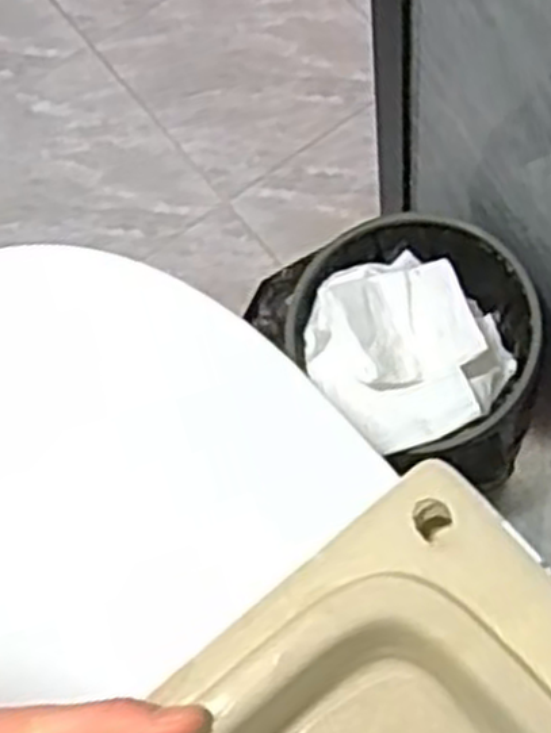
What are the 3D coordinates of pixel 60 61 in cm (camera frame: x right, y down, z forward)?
(-28.7, -41.3, 147.8)

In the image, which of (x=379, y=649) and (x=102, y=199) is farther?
(x=102, y=199)

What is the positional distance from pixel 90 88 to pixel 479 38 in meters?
0.76

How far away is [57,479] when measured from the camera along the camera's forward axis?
2.809 feet

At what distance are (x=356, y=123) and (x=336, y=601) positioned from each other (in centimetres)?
107.8

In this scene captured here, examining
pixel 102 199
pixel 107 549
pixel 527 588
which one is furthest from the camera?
pixel 102 199

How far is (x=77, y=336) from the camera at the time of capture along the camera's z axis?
0.86 m

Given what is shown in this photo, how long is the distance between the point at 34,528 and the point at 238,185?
0.64 m

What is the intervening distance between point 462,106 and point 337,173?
1.458 ft

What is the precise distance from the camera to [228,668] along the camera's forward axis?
0.37m

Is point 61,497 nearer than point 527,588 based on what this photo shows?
No

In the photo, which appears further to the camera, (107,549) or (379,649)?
(107,549)

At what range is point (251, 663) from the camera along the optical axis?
1.192 feet

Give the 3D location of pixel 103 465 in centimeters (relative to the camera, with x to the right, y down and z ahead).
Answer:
(-13.3, 7.8, 85.6)

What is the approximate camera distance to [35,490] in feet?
2.81

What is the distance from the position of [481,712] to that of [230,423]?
0.50 metres

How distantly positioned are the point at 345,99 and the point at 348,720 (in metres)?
1.11

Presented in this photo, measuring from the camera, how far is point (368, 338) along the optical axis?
93.5 centimetres

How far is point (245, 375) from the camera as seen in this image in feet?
2.76

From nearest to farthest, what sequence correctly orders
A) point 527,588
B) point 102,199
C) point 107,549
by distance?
point 527,588 < point 107,549 < point 102,199

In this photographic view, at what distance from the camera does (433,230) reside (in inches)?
40.37

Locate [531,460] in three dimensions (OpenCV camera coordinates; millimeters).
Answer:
(287, 105, 1179)

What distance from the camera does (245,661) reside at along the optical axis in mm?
365
